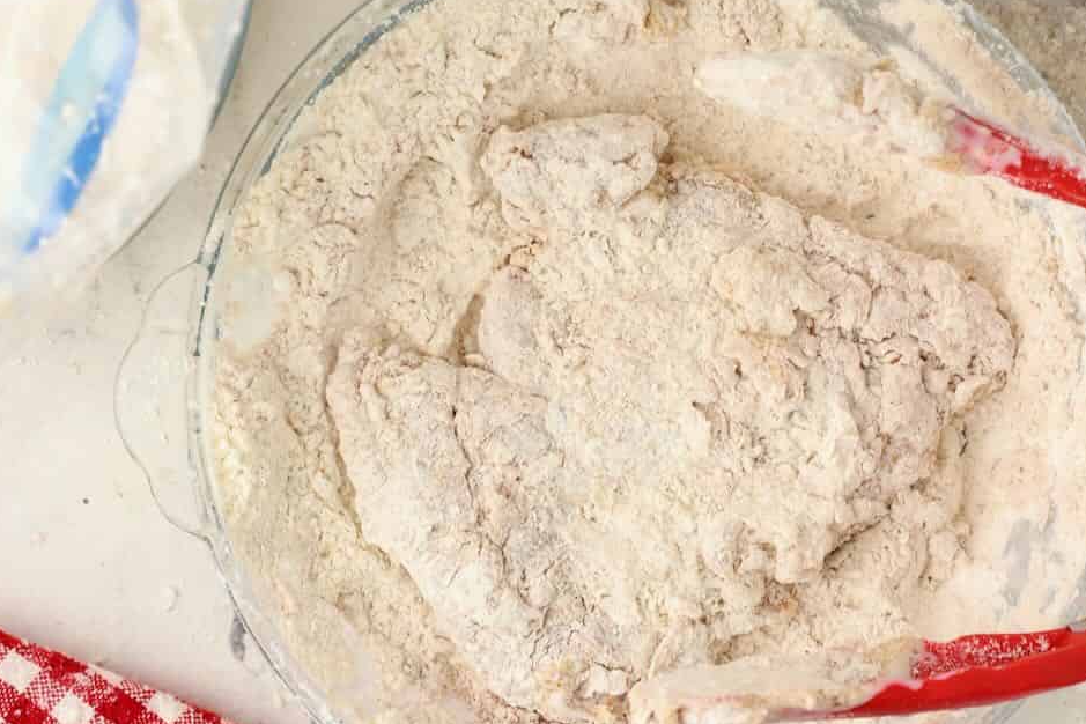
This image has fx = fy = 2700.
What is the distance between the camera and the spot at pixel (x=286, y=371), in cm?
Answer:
roughly 68.2 cm
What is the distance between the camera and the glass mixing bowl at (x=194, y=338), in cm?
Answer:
roughly 67.7 cm
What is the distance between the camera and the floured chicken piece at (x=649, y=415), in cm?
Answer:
roughly 67.9 cm
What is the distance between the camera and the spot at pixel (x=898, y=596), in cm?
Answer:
roughly 69.5 cm
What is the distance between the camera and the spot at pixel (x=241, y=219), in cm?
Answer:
roughly 66.9 cm
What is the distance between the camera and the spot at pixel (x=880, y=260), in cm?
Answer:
roughly 68.1 cm
